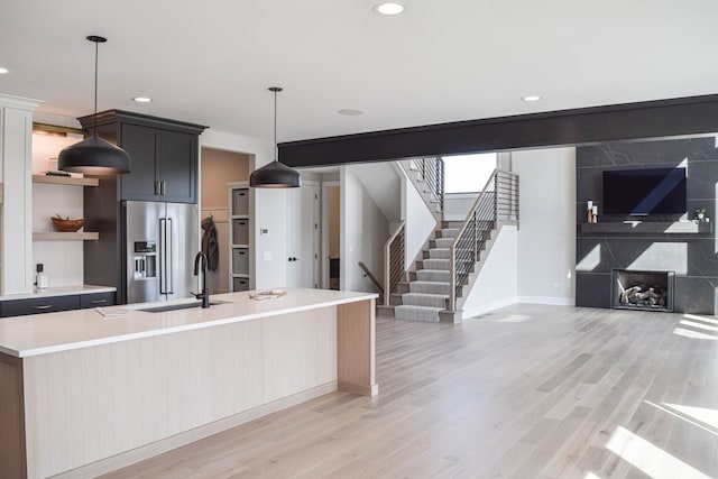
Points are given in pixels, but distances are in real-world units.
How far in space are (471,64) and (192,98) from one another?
2.66 meters

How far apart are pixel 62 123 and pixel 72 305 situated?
6.56 feet

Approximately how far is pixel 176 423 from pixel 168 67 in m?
2.64

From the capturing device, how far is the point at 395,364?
599 centimetres

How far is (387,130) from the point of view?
22.5 feet

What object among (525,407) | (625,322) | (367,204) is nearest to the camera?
(525,407)

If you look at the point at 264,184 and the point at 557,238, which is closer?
the point at 264,184

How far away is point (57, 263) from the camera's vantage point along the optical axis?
6047 mm

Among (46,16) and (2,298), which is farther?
(2,298)

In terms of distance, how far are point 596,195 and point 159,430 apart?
9082 millimetres

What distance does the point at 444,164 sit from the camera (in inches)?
458

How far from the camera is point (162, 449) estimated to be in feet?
11.8

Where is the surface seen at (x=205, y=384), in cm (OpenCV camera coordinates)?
(-107, 101, 392)

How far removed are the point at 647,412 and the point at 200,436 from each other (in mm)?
3388

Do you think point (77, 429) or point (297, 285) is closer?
point (77, 429)

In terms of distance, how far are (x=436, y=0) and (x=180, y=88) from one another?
2.74 metres

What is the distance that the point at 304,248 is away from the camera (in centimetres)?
1052

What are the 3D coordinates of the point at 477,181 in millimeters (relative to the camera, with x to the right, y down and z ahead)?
(2484, -1224, 11805)

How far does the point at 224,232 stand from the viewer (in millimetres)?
9922

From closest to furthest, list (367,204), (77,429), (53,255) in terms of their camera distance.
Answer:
(77,429) → (53,255) → (367,204)

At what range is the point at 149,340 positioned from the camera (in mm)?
3605

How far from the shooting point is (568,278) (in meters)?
10.8

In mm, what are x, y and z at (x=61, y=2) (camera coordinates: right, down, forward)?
(-1661, -1320, 3137)
